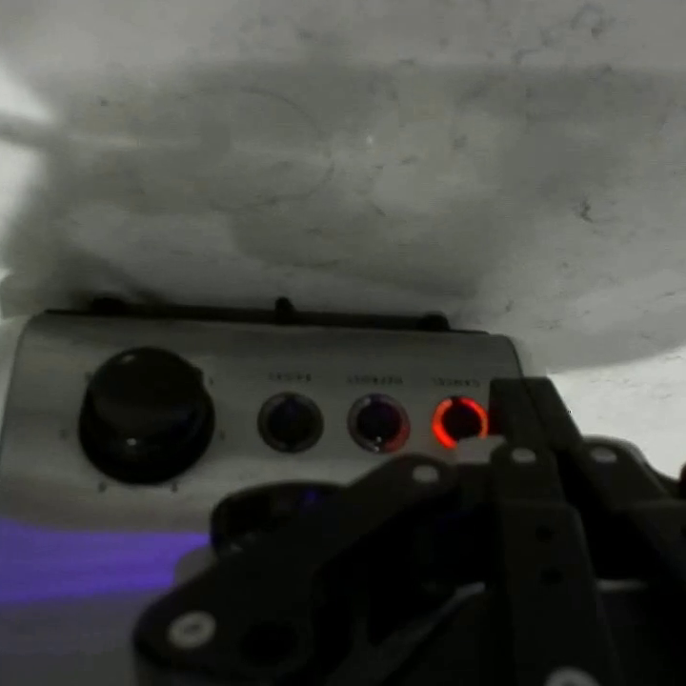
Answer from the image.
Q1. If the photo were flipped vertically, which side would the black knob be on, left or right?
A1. left

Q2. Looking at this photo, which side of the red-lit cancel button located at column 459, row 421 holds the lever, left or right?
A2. left

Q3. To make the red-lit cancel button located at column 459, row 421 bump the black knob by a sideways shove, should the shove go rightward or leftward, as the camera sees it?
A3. leftward

